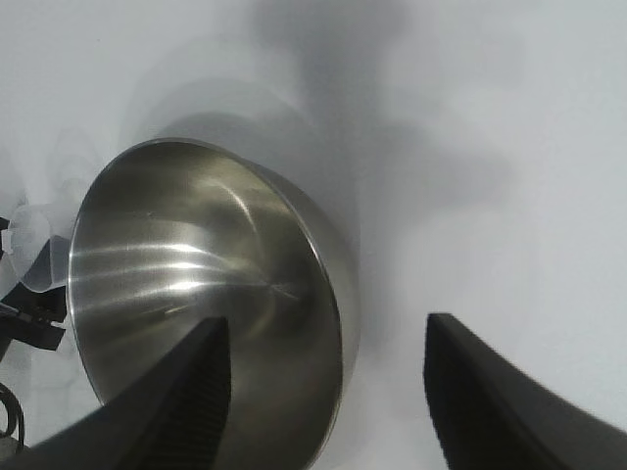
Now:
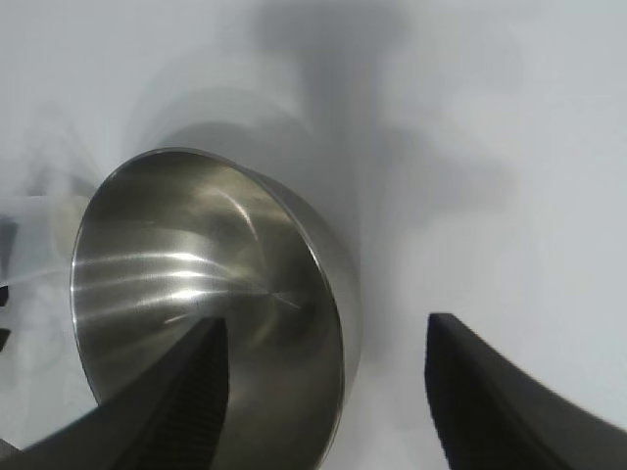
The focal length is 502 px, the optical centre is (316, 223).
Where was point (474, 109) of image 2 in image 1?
[474, 103]
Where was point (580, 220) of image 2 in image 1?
[577, 215]
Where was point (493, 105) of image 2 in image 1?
[492, 100]
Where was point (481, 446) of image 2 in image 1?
on the gripper
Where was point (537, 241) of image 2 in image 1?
[535, 236]
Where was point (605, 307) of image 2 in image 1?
[601, 302]
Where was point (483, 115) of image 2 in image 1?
[483, 109]
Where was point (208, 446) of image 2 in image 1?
on the gripper
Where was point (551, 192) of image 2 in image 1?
[549, 187]
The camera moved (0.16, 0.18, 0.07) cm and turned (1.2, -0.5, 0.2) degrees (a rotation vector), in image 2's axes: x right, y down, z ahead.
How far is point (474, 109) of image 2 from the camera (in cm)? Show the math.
Same point in image 1: (474, 103)
Lens distortion: small
With the camera's turn undone = (474, 103) rotated by (-1.2, 0.5, -0.2) degrees = (478, 113)
Parallax in x = 478 − 474 = 4 px, too small to triangulate
Depth ≈ 19.5 cm
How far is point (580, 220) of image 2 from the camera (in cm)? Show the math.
Same point in image 1: (577, 215)
Lens distortion: small
With the camera's turn undone = (577, 215) rotated by (-1.2, 0.5, -0.2) degrees = (583, 225)
Parallax in y = 225 − 220 = 5 px, too small to triangulate
Depth ≈ 18.0 cm
